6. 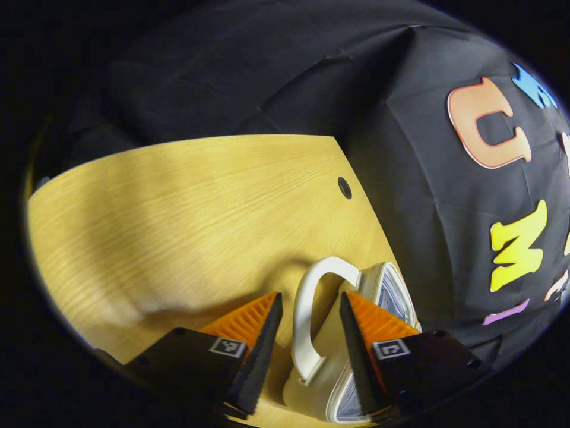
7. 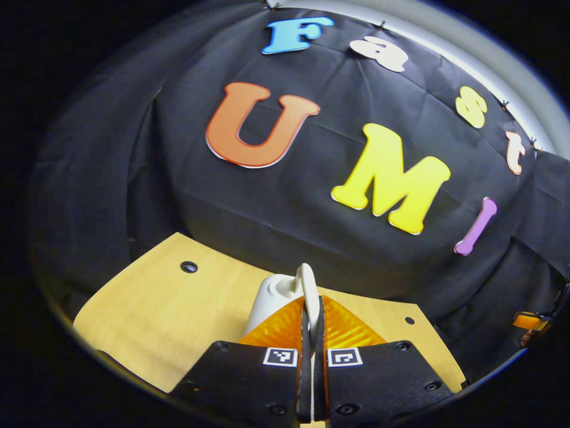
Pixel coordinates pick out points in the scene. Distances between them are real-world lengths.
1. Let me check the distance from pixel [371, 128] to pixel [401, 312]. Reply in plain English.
Straight line: 78.0 cm.
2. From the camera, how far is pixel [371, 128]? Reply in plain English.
I'd estimate 43.1 cm.
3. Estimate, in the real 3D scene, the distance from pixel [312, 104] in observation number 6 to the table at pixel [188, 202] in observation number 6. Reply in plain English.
Estimated: 45.9 cm.
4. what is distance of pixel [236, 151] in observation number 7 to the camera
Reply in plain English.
It's roughly 49.8 cm from the lens.
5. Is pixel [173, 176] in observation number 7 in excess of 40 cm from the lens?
Yes
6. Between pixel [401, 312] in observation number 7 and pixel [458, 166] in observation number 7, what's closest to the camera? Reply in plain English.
I'd say pixel [458, 166] in observation number 7.
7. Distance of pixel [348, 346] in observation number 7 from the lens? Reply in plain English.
I'd estimate 6.5 cm.
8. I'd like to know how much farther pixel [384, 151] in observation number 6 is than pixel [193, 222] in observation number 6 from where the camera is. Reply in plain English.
Around 27.7 cm deeper.
